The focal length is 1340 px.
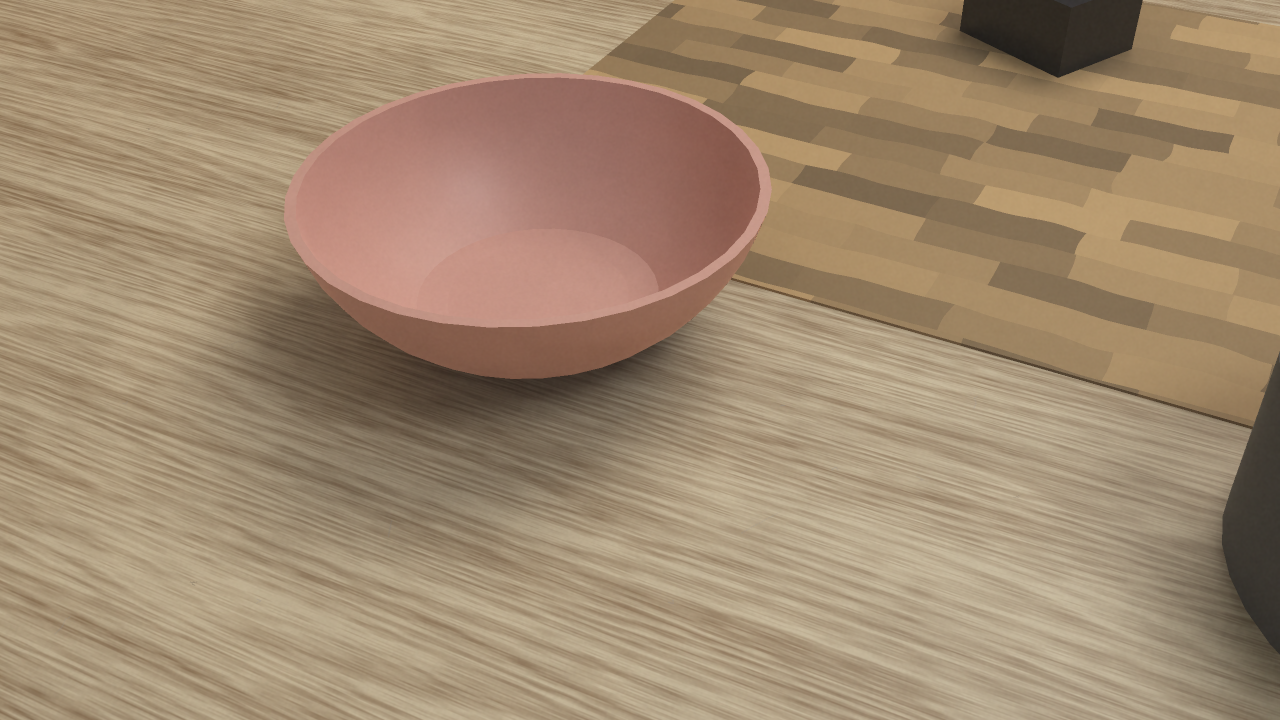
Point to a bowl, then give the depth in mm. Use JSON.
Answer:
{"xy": [529, 220], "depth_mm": 410}

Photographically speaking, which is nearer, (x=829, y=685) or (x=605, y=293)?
(x=829, y=685)

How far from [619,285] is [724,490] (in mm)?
84

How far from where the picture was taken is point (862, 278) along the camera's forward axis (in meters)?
0.394

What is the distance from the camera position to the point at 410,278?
38.6cm

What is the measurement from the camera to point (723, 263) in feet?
1.076

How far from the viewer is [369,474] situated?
0.333 metres

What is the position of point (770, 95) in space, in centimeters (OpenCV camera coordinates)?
(4.7, -9.5, 48.5)

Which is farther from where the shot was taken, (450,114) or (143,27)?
(143,27)

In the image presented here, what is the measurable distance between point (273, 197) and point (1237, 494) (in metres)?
0.299

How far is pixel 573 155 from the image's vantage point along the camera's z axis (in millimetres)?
412

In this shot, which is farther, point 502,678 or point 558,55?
point 558,55

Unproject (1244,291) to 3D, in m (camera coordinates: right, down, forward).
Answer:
(0.173, -0.020, 0.386)

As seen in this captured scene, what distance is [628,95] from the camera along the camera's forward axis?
40.4 cm

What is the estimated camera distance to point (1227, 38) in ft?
1.690

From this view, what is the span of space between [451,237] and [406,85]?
0.120m

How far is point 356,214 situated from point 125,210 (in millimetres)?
98

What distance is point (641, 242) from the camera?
1.308 feet
